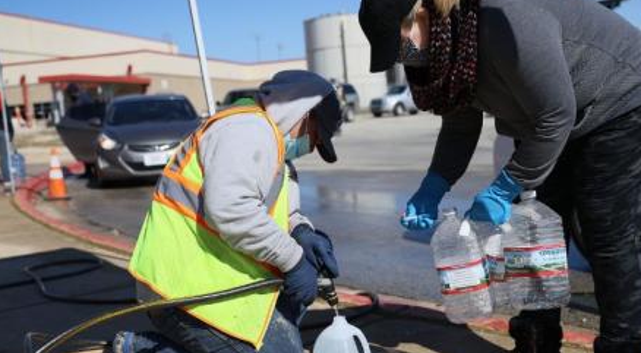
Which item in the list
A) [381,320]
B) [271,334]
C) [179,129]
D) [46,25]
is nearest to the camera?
[271,334]

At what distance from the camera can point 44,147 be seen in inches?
1076

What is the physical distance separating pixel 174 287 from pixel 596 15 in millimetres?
1801

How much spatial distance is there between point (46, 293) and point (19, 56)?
53859mm

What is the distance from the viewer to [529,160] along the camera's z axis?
266 cm

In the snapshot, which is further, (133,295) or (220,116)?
(133,295)

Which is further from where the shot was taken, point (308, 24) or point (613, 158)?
point (308, 24)

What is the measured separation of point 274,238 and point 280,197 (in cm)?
24

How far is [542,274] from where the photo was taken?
2883mm

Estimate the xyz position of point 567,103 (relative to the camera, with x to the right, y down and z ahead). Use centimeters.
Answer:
(79, -24, 252)

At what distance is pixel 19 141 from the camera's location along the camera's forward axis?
1189 inches

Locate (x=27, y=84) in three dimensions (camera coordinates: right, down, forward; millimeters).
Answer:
(-18666, -5865, 50983)

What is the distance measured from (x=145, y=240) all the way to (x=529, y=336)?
63.6 inches

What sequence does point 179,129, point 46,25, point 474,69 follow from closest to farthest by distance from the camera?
point 474,69 < point 179,129 < point 46,25

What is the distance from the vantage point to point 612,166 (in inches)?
110

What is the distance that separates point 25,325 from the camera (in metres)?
4.46

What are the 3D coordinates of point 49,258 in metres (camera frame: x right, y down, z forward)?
(-2.18, 0.66, 6.41)

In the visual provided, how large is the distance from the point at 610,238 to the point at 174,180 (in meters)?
1.61

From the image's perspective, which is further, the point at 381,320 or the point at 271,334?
the point at 381,320

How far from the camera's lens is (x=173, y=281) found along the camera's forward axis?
295 centimetres

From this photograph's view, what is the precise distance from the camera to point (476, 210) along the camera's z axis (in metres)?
2.86

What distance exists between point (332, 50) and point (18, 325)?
6091 centimetres

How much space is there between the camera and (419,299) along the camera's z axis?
15.5 ft
